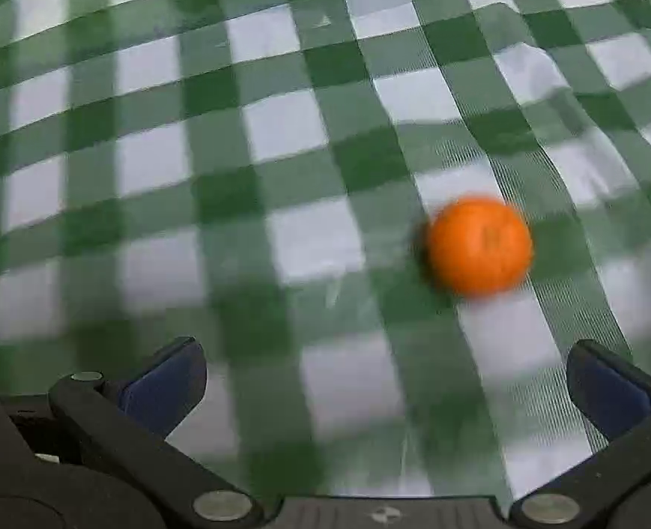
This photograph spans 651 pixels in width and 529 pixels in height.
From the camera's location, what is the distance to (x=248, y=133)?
0.772ft

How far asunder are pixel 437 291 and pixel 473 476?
0.070 m

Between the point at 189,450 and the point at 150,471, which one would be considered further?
the point at 189,450

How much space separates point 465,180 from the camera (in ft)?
0.722

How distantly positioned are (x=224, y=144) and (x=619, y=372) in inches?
7.20

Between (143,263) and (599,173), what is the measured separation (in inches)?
7.63

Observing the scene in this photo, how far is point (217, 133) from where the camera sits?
23.7cm

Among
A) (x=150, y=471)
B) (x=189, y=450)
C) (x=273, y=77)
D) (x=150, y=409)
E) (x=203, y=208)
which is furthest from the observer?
(x=273, y=77)

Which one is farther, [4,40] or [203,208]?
[4,40]

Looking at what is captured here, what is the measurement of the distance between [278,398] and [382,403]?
37mm

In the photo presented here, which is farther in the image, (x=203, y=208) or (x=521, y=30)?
(x=521, y=30)

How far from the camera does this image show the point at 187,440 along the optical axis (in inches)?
7.56

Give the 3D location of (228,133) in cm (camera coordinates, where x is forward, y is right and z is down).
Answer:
(23.6, -4.3, -5.6)

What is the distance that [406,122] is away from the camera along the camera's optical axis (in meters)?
0.233

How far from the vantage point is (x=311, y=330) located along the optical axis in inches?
7.99

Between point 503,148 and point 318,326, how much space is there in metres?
0.108

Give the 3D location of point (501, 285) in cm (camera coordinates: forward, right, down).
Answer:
(18.7, 6.1, 0.8)

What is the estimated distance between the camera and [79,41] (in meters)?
0.259

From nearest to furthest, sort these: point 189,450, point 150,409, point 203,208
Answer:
point 150,409 → point 189,450 → point 203,208

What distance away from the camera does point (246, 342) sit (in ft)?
0.665

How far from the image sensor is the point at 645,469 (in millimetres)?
63

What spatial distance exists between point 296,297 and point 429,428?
0.223 ft

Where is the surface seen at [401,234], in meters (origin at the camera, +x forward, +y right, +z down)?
(0.213, 0.029, -0.011)
